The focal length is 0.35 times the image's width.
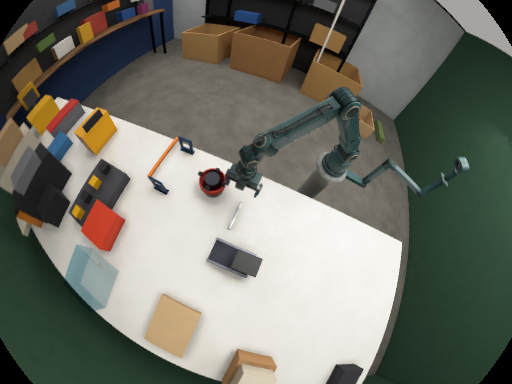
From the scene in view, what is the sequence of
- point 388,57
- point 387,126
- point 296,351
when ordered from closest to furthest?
1. point 296,351
2. point 388,57
3. point 387,126

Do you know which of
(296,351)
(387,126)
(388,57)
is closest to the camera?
(296,351)

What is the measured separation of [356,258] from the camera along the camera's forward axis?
0.797 meters

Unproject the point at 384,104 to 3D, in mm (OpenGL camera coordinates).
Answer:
(2913, 1983, -2936)

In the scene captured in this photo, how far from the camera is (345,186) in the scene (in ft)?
6.438

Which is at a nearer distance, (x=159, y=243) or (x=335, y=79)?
(x=159, y=243)

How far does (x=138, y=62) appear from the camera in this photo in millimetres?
2492

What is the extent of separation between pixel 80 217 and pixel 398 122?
5001 mm

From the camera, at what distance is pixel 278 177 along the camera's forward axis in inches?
72.51

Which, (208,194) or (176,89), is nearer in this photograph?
(208,194)

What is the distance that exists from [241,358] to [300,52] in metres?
4.120

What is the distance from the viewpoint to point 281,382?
48.0 cm

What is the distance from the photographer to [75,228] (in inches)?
23.07

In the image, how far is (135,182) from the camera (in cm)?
76.1

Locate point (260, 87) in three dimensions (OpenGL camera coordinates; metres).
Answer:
(0.071, 1.655, -2.476)

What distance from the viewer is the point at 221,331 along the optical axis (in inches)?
22.45

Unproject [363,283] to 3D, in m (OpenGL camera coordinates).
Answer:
(0.578, -0.492, -0.744)

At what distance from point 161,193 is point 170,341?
677 mm

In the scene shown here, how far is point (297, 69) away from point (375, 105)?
1.960 meters

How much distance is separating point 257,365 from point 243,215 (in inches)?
26.08

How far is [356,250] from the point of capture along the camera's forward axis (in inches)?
32.12

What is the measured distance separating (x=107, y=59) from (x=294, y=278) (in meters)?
4.418

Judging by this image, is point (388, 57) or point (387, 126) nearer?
point (388, 57)
